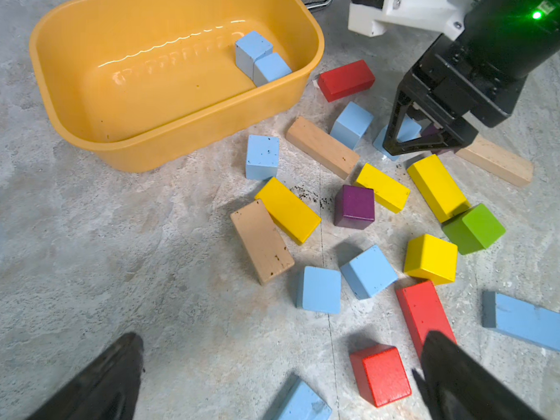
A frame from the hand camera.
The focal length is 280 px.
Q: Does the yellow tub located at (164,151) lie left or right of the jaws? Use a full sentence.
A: Horizontally, the yellow tub located at (164,151) is offset from the gripper to the left.
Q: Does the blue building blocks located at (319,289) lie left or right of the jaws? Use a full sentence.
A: Horizontally, the blue building blocks located at (319,289) is offset from the gripper to the right.
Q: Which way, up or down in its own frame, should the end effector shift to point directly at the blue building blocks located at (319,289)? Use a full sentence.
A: In the gripper's frame, pointing straight at the blue building blocks located at (319,289) requires the gripper to move down.
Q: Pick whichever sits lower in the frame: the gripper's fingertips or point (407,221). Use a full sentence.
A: In the frame, the gripper's fingertips appear lower than point (407,221).
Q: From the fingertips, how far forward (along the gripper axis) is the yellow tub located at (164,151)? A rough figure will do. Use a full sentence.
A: The forward distance from the fingertips along the approach axis to the yellow tub located at (164,151) is 17 centimeters.
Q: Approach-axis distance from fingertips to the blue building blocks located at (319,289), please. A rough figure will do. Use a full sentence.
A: The fingertips would come level with the blue building blocks located at (319,289) after a forward move of 10 centimeters.
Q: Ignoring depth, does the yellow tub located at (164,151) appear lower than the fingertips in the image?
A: No.
